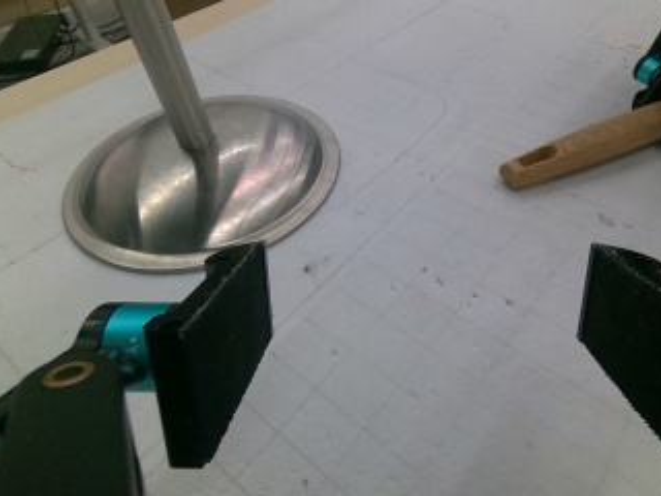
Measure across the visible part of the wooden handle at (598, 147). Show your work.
Real size ≈ 1.9 cm
Opposite edges: (591, 127), (603, 160)
Size in the image = √((603 − 591)² + (160 − 127)²) = 35 px
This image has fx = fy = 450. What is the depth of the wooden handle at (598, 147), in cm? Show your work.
Distance = focal length × real size ÷ size in the image = 450 × 1.9 ÷ 35 = 24.4 cm
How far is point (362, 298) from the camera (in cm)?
19.4
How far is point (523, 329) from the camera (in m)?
0.18
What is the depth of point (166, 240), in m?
0.21
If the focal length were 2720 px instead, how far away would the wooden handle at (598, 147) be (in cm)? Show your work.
Distance = focal length × real size ÷ size in the image = 2720 × 1.9 ÷ 35 = 147.7 cm
